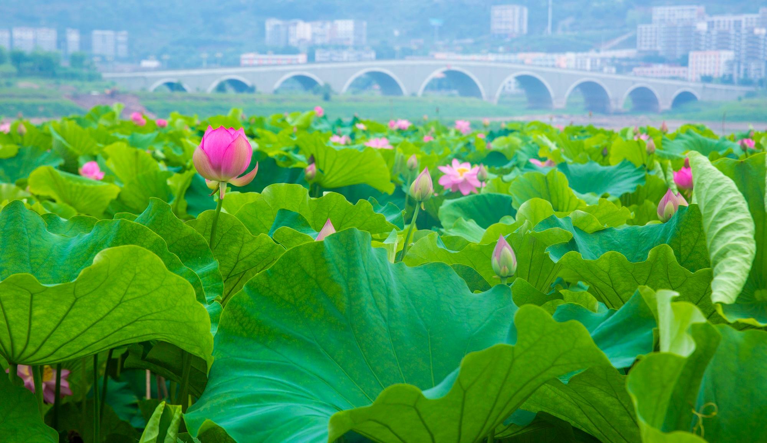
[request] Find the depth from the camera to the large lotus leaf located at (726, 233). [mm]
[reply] About 1833 mm.
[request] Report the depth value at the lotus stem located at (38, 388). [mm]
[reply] About 1855 mm.
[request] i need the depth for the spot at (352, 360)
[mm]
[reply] About 1839 mm.
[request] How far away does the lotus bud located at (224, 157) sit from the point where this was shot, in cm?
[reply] About 188.1 cm.
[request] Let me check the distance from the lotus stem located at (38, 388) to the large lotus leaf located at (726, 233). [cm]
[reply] About 142.5 cm.
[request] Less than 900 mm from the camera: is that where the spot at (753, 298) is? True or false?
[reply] False.
